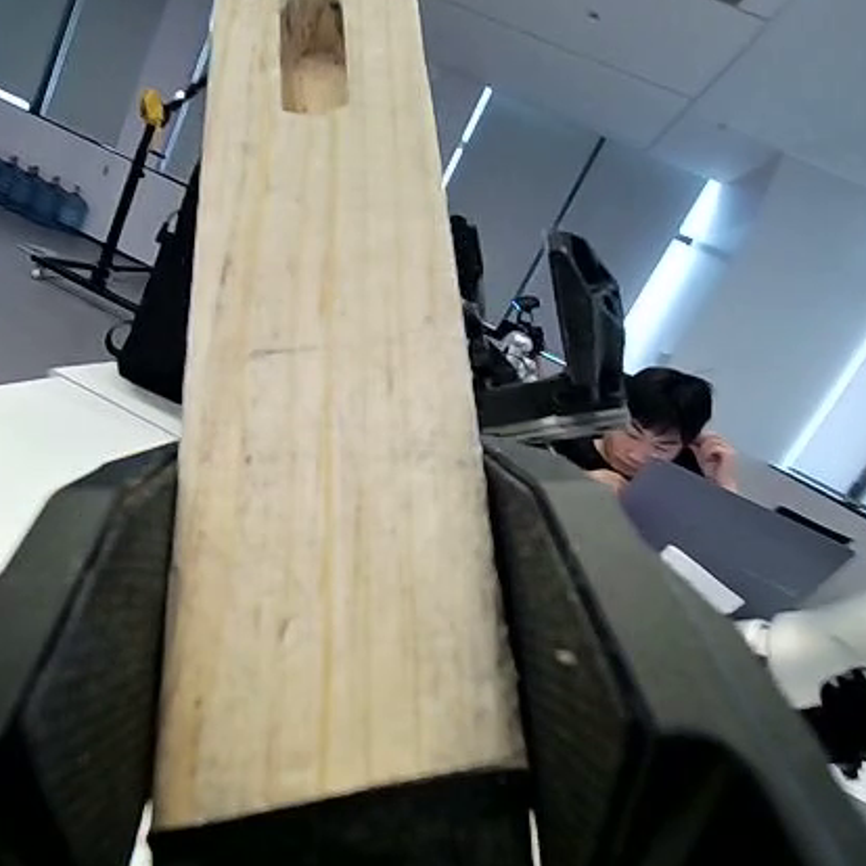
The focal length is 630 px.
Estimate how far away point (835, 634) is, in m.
0.34
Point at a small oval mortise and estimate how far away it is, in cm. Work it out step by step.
Location: (314, 51)
Edge pixels: (279, 50), (344, 47)
Apparent size = √((344 − 279)² + (50 − 47)²) = 65 px
Actual size ≈ 1.2 cm
Distance from the camera = focal length × actual size ÷ apparent size = 630 × 1.2 ÷ 65 = 11.6 cm
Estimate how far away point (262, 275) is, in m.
0.09
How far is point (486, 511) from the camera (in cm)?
7.9
